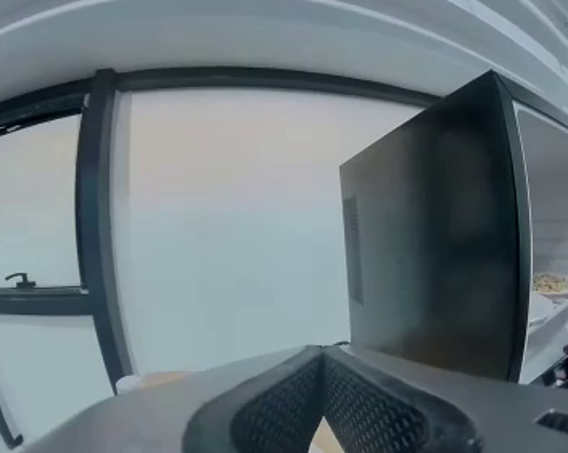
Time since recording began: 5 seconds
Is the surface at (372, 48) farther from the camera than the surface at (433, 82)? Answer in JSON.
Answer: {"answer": false}
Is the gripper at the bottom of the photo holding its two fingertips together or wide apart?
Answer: The tips of the gripper's fingers are close together.
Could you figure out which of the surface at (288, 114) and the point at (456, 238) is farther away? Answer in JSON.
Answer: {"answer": "surface at (288, 114)"}
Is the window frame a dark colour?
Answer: Yes, it is dark
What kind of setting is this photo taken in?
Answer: Indoors, beside a window
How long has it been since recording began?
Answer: It has been 5 seconds since recording began.
